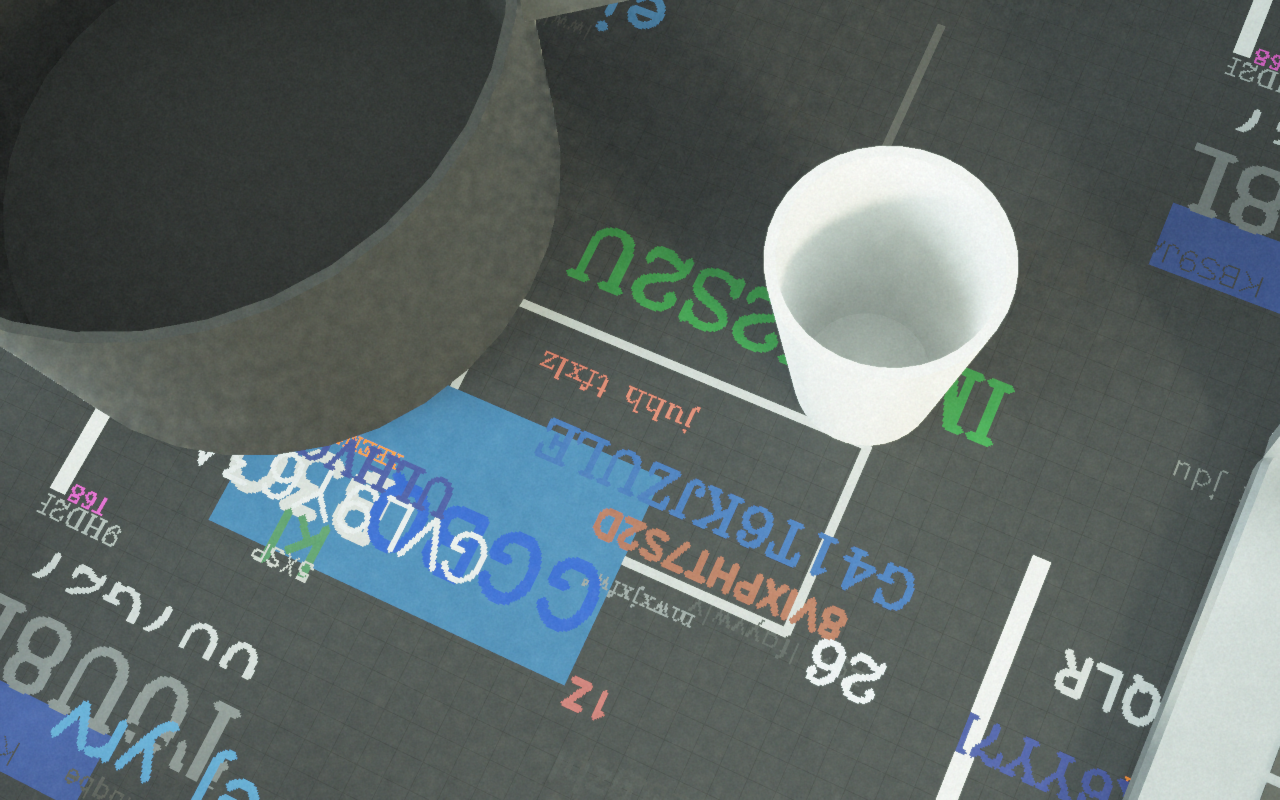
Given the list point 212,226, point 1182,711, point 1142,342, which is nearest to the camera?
point 1182,711

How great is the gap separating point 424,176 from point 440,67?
1.62 inches

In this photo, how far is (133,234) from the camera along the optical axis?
51.7 centimetres

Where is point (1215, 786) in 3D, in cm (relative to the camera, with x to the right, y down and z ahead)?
(16.1, 10.8, 43.1)

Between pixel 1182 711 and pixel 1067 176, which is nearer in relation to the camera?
pixel 1182 711

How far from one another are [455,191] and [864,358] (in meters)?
0.150

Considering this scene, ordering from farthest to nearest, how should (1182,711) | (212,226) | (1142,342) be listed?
1. (212,226)
2. (1142,342)
3. (1182,711)

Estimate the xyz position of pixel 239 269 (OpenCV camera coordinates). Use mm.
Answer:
(-133, -43, 510)

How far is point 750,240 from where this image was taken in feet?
1.653

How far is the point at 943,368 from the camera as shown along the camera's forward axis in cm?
38.7

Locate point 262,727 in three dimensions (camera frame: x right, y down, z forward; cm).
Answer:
(-11.5, 10.0, 46.7)

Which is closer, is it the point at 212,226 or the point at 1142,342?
the point at 1142,342

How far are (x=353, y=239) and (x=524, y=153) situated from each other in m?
0.092

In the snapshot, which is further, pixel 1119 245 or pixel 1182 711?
pixel 1119 245

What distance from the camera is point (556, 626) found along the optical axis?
1.542 feet

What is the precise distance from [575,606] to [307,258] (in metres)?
0.147

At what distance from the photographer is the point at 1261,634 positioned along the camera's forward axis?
1.451 feet

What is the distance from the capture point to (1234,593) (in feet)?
1.464

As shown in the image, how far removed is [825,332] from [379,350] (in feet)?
0.466

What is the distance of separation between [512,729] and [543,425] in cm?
9.5

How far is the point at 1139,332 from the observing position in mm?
485

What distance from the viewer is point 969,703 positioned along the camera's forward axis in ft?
1.490

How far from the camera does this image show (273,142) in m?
0.523
